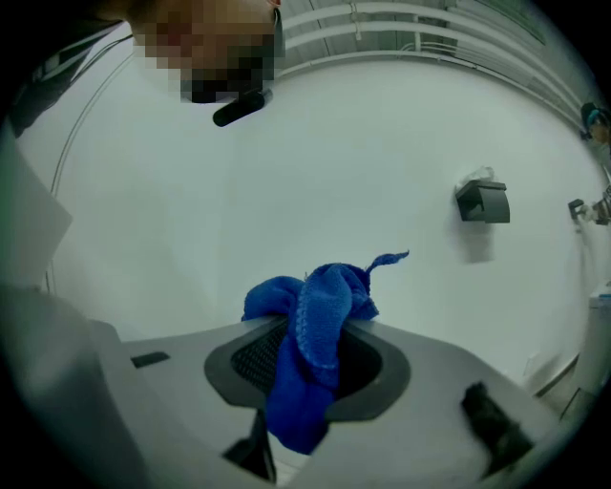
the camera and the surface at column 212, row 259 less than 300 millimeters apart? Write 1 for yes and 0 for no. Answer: 0
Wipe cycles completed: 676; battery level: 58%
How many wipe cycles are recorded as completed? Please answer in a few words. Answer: 676 wipe cycles
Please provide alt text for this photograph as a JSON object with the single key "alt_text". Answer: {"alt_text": "Wide-angle view of a bunched blue cloth at a gripper in front of a white wall, with a dark holder mounted on the wall and a person partly visible above."}
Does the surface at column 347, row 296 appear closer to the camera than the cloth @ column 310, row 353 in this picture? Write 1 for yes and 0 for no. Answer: 0
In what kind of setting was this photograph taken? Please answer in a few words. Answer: An indoor room with white walls
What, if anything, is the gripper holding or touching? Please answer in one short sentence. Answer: The gripper is holding a blue cloth.
